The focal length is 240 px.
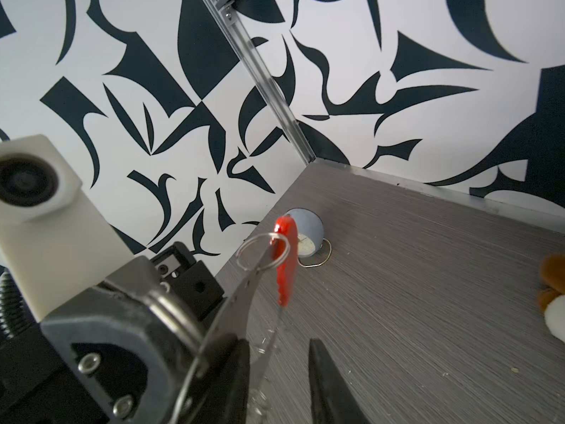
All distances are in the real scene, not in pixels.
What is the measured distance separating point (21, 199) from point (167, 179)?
485mm

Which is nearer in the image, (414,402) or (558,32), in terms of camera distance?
(558,32)

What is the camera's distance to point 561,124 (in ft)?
0.854

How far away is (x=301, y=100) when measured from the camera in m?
0.570

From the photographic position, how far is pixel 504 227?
33.1 cm

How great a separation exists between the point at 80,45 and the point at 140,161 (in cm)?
20.5

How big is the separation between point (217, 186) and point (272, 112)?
0.779 ft

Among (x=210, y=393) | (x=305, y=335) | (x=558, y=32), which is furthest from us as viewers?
(x=305, y=335)

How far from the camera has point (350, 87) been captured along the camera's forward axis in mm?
430

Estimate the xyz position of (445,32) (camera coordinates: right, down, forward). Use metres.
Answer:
(0.184, -0.190, 0.275)

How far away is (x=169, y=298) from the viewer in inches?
2.78

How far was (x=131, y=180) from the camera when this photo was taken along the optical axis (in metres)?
0.519

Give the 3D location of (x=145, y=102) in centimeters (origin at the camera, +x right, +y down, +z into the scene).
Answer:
(-28.4, -21.2, 49.1)

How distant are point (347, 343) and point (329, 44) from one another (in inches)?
17.43

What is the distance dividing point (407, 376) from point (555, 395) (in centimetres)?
12.6

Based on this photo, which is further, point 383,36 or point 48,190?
point 383,36

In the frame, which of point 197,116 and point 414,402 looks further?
point 197,116

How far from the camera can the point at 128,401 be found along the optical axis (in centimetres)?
9.3

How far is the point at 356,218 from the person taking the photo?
479 millimetres

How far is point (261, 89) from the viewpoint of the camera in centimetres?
59.9

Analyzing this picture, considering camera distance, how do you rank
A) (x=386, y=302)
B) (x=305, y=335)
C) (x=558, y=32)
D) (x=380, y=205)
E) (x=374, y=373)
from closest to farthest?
(x=558, y=32) < (x=374, y=373) < (x=386, y=302) < (x=305, y=335) < (x=380, y=205)

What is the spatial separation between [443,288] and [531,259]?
10.0 cm

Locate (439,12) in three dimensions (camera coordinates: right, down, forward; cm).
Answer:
(17.1, -20.3, 26.4)
